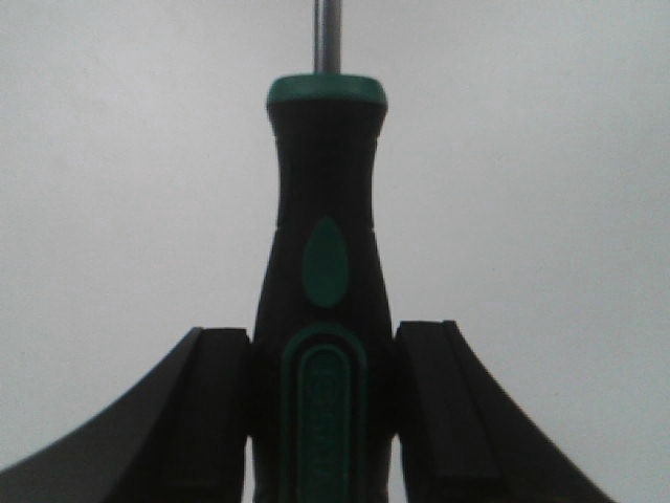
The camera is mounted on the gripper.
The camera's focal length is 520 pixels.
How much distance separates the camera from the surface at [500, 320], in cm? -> 30.6 cm
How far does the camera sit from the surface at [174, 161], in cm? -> 31.3 cm
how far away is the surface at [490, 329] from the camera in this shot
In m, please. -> 0.305 m
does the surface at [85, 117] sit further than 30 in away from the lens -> no
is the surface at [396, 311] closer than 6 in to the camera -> no
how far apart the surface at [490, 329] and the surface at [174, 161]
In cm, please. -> 21.3 cm
